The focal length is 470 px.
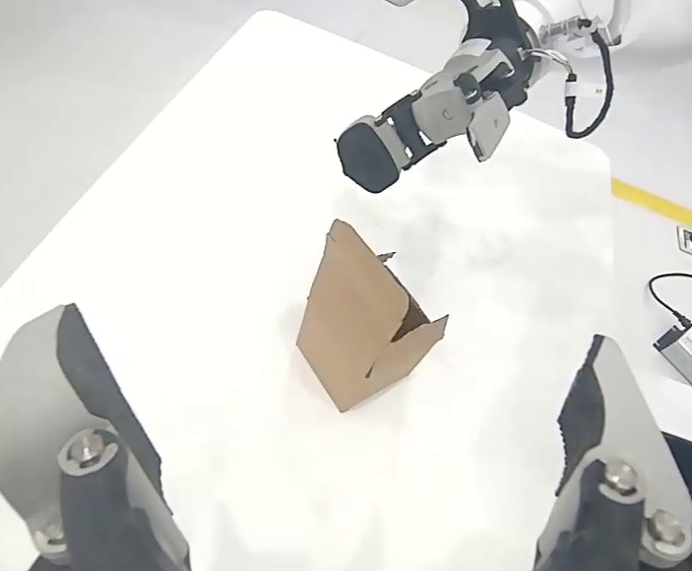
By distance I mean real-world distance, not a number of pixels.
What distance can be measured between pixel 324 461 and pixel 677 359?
1311mm

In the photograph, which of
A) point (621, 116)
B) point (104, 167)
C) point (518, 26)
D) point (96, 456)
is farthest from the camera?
point (621, 116)

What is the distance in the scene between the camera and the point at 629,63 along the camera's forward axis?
1.411ft

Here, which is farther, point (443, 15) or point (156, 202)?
point (443, 15)

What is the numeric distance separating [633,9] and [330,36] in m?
0.470

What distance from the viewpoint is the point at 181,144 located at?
0.554 metres

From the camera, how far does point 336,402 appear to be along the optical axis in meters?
0.405

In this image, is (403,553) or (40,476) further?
(403,553)

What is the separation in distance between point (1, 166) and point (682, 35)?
4.795 feet

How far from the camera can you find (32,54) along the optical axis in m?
1.514

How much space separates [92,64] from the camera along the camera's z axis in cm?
153.6

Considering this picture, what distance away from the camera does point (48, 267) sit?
429mm

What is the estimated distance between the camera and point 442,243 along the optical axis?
0.551 meters

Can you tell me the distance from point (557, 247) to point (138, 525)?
1.997 feet

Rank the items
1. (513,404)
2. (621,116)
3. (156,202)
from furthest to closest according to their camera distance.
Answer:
(621,116)
(156,202)
(513,404)

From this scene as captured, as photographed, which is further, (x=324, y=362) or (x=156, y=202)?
(x=156, y=202)

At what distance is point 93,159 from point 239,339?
3.706 feet

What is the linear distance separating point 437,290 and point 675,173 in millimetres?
1868

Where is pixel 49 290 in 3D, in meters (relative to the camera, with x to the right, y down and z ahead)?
(-0.262, 0.005, 0.415)

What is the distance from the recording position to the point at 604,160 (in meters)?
0.725

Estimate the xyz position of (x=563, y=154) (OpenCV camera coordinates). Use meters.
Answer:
(0.328, -0.198, 0.711)

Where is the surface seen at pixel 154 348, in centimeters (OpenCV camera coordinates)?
(-16.5, 5.4, 40.4)

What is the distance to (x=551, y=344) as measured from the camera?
0.503 metres
